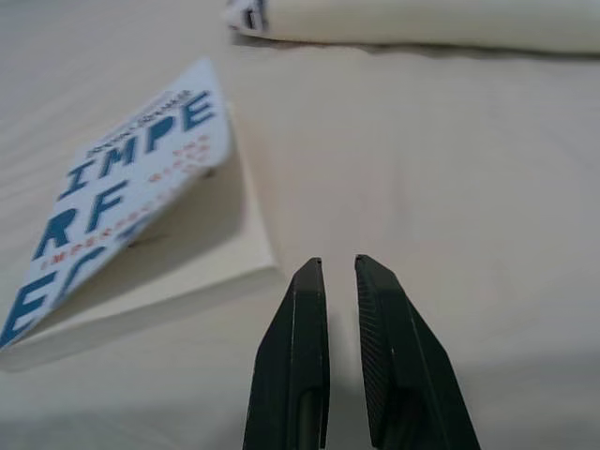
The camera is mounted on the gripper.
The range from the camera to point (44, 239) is 22.8 centimeters.
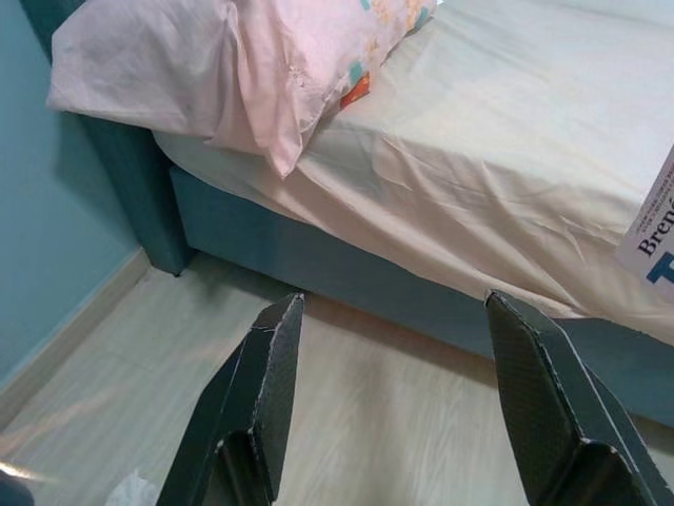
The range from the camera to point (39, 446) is 69.6 centimeters.
